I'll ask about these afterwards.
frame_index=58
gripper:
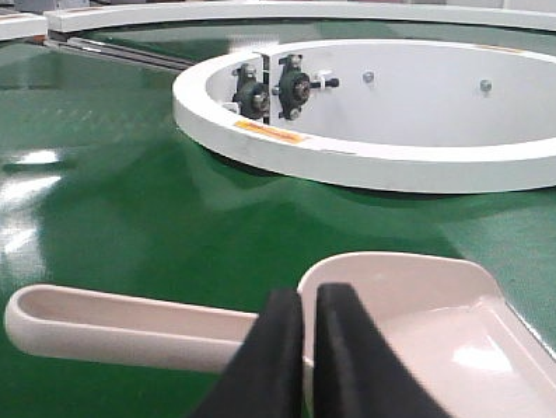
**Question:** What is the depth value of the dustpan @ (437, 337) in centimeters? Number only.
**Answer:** 42.7

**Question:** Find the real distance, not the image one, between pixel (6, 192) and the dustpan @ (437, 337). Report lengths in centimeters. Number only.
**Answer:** 40.3

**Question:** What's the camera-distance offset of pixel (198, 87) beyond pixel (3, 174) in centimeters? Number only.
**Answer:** 17.1

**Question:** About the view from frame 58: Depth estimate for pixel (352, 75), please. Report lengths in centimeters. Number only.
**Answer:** 117.4

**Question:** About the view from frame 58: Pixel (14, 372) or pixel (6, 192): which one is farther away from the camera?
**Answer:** pixel (6, 192)

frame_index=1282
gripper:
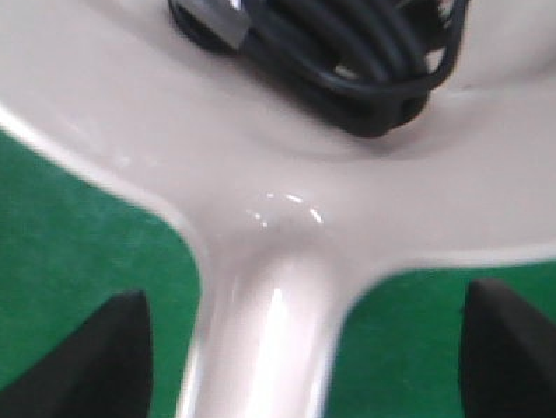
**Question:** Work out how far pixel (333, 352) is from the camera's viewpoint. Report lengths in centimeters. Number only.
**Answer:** 23.3

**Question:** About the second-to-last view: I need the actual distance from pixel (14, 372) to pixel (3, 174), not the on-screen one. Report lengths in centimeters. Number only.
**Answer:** 31.5

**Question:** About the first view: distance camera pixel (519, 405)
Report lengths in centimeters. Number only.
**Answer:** 37.3

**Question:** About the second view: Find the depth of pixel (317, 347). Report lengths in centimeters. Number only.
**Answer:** 13.5

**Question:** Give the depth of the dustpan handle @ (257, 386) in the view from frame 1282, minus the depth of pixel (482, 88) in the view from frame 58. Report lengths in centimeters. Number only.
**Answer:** -100.4

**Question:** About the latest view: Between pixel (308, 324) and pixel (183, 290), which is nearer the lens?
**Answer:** pixel (308, 324)

